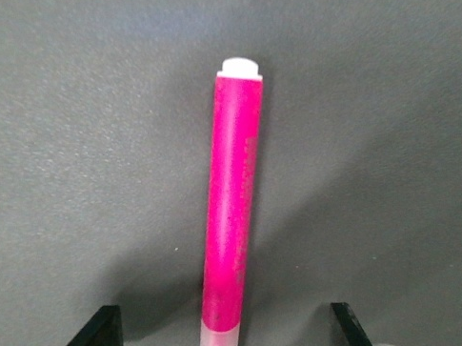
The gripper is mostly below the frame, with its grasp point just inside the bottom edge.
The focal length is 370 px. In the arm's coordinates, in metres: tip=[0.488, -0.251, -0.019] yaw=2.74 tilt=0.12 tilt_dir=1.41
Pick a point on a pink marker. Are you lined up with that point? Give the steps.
Pink marker: at (238, 94)
Spot straight below the gripper: (227, 329)
Error right in the image ≈ 0.007 m
Error up in the image ≈ 0.101 m
Image right, in the arm's axes = (cos(yaw), sin(yaw)) = (cos(2.74), sin(2.74)) = (-0.920, 0.391)
Image up, in the arm's axes = (-sin(yaw), cos(yaw)) = (-0.391, -0.920)
Move = error right * image right + error up * image up = 0.007 * (-0.920, 0.391) + 0.101 * (-0.391, -0.920) = (-0.046, -0.090) m
Goal = tip + move = (0.488, -0.251) + (-0.046, -0.090) = (0.442, -0.341) m
Distance to move = sqrt((-0.046)^2 + (-0.090)^2) = 0.101 m
Lined up (within 0.02 m)? 0.101 >= 0.02, so no
